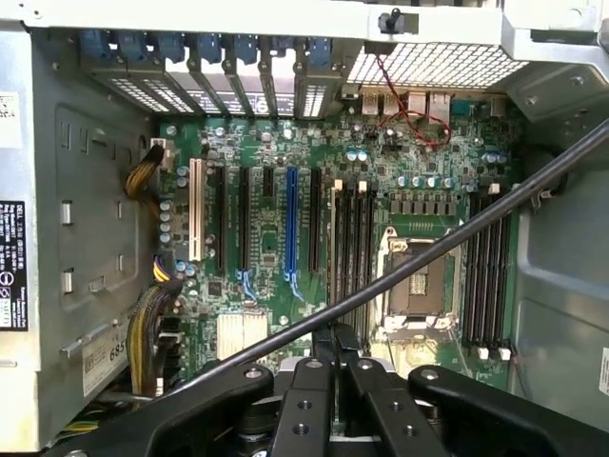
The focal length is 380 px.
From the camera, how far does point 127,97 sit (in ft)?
0.87

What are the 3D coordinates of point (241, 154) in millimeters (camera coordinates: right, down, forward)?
(-55, -68, 327)

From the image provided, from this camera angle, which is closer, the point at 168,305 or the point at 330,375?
the point at 330,375

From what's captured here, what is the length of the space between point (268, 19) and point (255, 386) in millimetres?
157

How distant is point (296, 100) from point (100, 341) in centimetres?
21.2

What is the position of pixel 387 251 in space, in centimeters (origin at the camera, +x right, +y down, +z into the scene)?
(7.5, 1.7, 33.5)

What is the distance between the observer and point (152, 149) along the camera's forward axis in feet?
0.88

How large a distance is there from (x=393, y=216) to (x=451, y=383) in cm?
24.3

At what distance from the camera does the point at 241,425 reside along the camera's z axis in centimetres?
9.9

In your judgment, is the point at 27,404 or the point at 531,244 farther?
the point at 531,244

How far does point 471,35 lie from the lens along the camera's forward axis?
0.18 meters

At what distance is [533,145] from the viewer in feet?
1.04

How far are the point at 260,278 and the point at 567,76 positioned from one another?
0.26 m

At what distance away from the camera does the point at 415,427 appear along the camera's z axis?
0.08 metres

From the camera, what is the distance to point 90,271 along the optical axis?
0.23 meters

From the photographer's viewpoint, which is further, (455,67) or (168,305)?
(168,305)

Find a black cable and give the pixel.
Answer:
(447, 245)

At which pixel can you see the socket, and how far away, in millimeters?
(419, 285), 339 millimeters

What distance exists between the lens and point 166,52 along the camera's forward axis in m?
0.20
